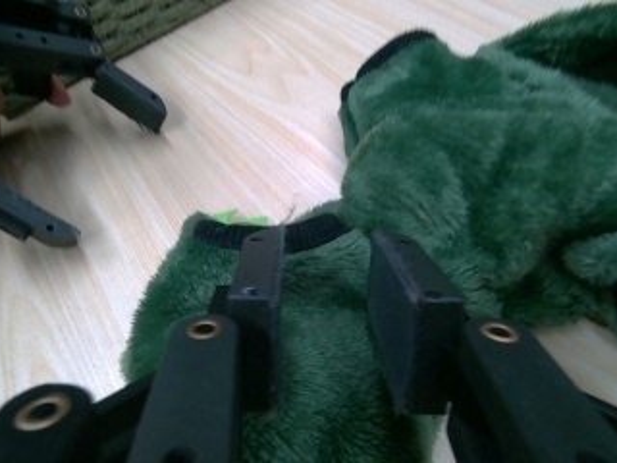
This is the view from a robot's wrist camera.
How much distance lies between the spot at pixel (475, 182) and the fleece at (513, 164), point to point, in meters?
about 0.011 meters
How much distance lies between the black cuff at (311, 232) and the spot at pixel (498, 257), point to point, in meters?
about 0.052 meters
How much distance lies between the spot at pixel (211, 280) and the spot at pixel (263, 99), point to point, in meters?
about 0.157 meters
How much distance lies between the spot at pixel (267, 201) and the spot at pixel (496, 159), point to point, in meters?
about 0.104 meters
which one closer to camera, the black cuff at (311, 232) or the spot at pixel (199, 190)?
the black cuff at (311, 232)
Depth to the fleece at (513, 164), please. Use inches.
about 4.7 inches
